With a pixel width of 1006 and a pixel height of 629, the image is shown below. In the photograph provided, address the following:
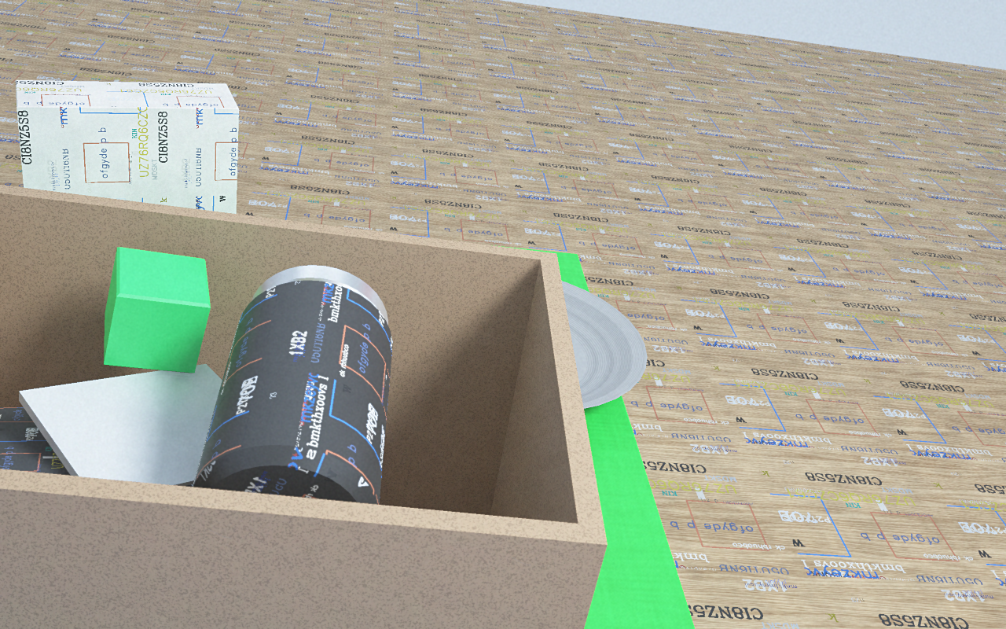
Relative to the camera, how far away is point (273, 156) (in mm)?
2905

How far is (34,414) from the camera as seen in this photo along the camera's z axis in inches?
20.59

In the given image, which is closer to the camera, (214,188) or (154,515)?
(154,515)

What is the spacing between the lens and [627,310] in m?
2.457

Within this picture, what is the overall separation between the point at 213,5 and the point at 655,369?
2.712 m

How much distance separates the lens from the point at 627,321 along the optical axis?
3.231ft

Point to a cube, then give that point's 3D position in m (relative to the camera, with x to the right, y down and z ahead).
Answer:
(156, 310), at (-0.190, -0.002, 0.561)

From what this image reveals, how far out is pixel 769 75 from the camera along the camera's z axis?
4.472 meters

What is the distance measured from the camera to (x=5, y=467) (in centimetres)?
49.8

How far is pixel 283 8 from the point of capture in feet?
13.773

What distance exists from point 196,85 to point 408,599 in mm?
579

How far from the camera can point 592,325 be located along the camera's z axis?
0.993 metres

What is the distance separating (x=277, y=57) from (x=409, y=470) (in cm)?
319.4

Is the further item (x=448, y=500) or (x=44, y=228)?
(x=448, y=500)

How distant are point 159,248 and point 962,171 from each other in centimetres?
369.5

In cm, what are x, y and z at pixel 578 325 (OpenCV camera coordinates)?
(7.3, 1.1, 99.5)

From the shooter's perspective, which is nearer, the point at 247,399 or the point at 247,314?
the point at 247,399

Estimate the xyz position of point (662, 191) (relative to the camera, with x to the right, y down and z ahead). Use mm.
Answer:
(489, -376, 3137)
